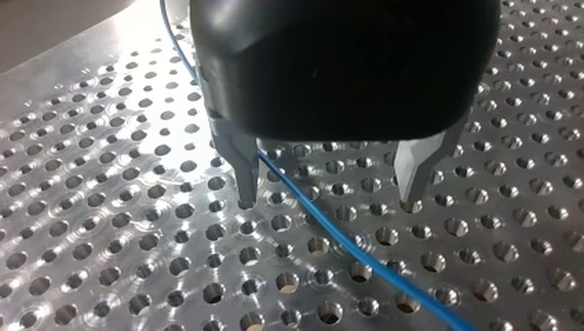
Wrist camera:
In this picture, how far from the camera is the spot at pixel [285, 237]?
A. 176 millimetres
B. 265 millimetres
A

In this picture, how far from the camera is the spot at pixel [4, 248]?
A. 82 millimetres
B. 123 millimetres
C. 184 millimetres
C

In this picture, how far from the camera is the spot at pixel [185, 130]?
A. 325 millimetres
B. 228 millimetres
B

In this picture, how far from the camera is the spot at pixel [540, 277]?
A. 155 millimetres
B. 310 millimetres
A

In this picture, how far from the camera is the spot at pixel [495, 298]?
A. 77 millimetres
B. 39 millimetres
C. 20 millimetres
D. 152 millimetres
D

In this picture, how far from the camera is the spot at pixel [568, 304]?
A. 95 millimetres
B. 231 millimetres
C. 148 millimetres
C

